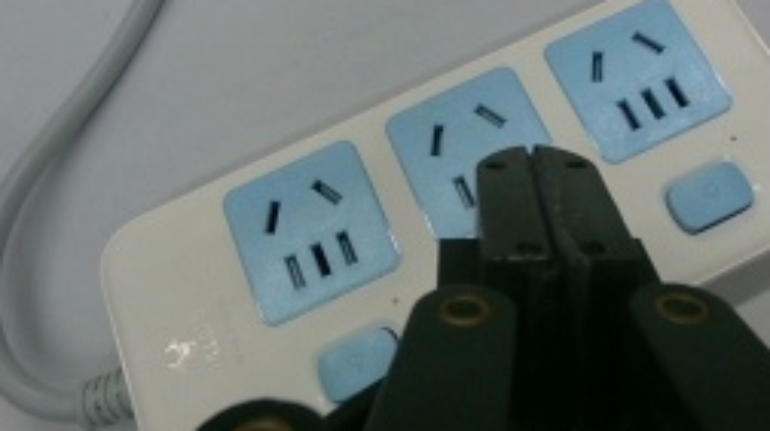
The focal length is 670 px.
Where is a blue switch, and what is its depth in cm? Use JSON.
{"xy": [713, 194], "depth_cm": 14.6}
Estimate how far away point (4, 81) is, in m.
0.207
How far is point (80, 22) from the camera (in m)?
0.212
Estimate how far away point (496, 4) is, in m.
0.202
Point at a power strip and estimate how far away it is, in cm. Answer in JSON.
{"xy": [267, 276], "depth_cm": 15.0}
